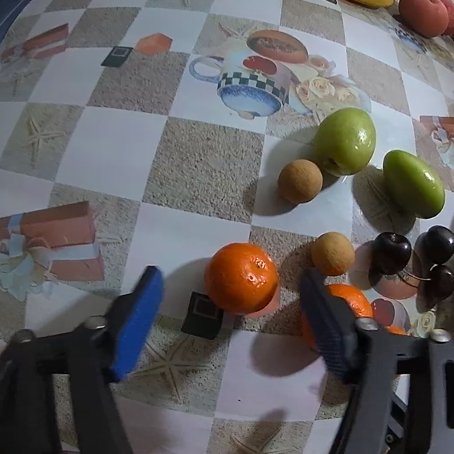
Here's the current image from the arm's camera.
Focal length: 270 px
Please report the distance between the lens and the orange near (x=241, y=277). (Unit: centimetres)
11.7 centimetres

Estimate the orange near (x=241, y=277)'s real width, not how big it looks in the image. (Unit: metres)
0.036 metres

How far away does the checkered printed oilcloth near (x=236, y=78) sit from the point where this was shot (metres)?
0.183 metres

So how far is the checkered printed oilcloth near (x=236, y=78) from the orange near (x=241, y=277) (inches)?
5.6 inches

